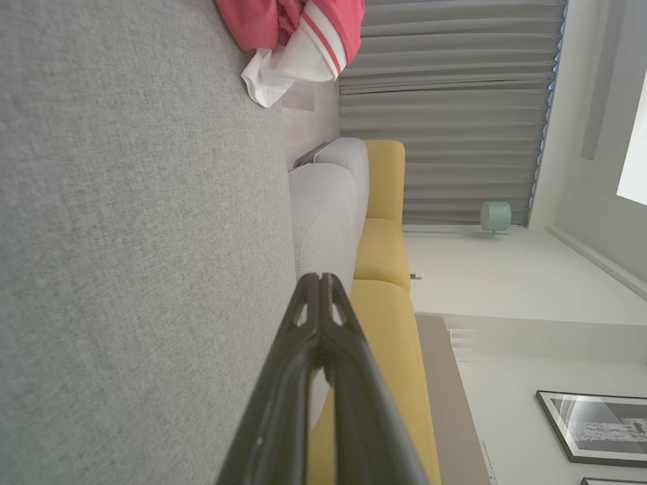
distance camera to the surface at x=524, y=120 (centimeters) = 330
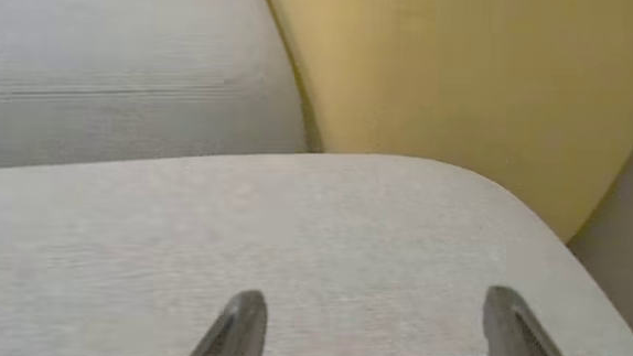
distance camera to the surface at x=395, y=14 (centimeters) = 40
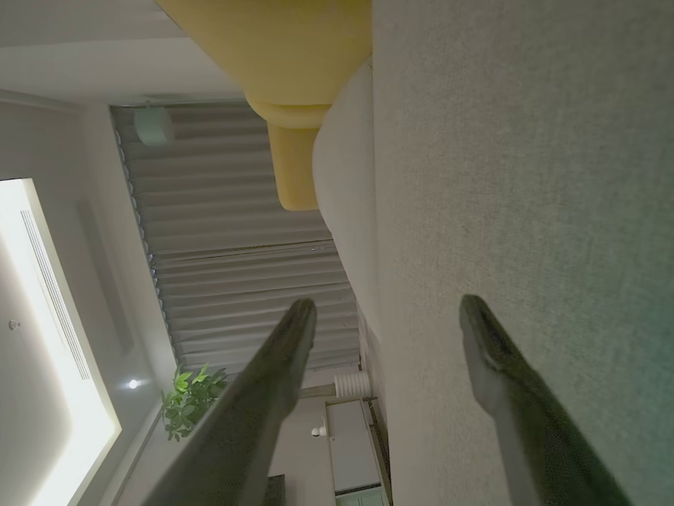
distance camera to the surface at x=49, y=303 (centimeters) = 287
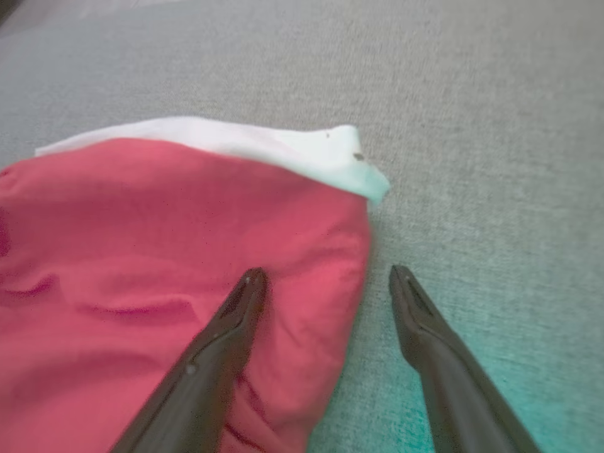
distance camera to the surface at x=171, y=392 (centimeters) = 6
